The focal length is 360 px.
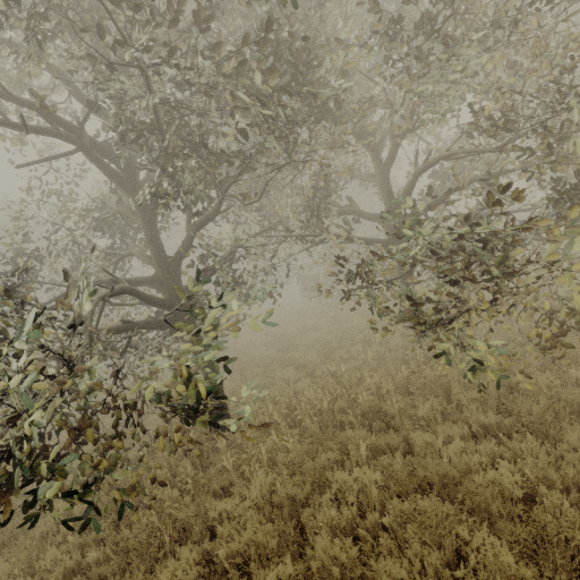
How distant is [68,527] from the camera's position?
3.14 meters

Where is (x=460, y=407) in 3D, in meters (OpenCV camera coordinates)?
(2.92, 2.04, 6.46)

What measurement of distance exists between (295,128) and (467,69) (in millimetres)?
2776

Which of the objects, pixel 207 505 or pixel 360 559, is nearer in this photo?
pixel 360 559

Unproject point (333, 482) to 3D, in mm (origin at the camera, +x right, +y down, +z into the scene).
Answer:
(617, 2798, 5259)

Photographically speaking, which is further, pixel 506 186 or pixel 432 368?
pixel 432 368

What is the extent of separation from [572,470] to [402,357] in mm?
5203

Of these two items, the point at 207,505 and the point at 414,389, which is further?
the point at 414,389

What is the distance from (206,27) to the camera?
4.99 metres

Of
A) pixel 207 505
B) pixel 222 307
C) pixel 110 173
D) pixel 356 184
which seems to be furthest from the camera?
pixel 356 184

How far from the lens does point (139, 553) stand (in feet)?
16.1

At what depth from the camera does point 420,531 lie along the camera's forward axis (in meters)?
4.07

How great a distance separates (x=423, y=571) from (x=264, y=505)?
8.07 feet

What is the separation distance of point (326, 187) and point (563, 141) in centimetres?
549

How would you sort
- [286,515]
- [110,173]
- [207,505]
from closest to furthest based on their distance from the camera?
[286,515] → [207,505] → [110,173]

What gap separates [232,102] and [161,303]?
427 cm

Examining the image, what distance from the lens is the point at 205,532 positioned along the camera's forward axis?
5.16 metres

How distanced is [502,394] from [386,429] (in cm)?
217

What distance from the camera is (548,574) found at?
314cm

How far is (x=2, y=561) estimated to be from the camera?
5361 millimetres

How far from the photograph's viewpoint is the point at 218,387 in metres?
4.30

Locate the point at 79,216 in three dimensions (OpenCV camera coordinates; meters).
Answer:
(-6.34, -2.19, 10.52)

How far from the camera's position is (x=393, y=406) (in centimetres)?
675
